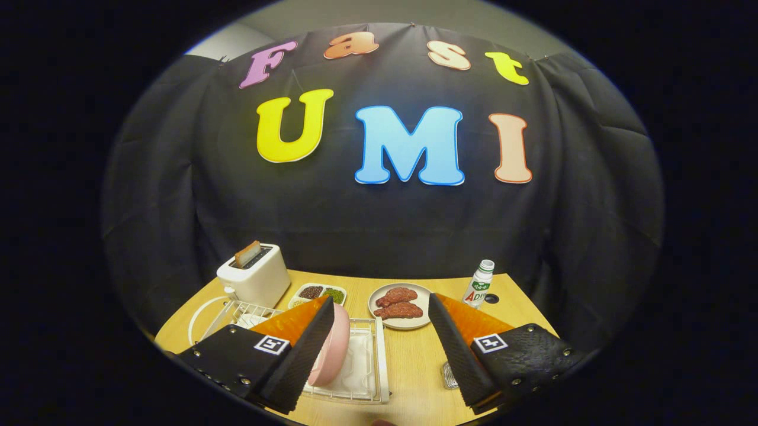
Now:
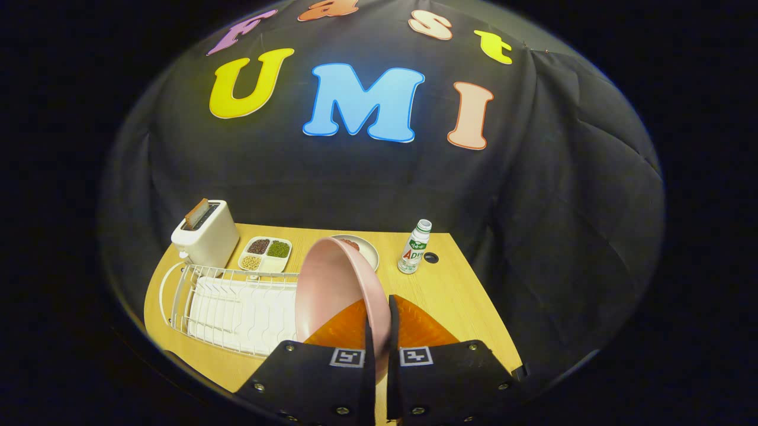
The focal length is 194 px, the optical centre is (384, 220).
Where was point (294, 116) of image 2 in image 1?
[344, 162]
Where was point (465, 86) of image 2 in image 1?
[499, 117]
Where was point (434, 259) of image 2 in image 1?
[495, 299]
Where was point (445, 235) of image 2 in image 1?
[503, 276]
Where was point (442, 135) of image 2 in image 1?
[489, 172]
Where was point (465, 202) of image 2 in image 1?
[521, 239]
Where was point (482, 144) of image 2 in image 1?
[528, 176]
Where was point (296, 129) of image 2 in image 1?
[348, 177]
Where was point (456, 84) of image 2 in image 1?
[491, 116]
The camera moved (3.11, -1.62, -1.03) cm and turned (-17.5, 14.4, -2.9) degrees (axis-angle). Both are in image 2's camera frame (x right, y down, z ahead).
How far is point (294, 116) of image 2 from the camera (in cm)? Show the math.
In image 1: (344, 162)
Lens distortion: too large to triangulate
Depth ≈ 45.9 cm
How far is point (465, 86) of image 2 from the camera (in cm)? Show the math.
In image 1: (499, 117)
Lens distortion: too large to triangulate
Depth ≈ 46.0 cm
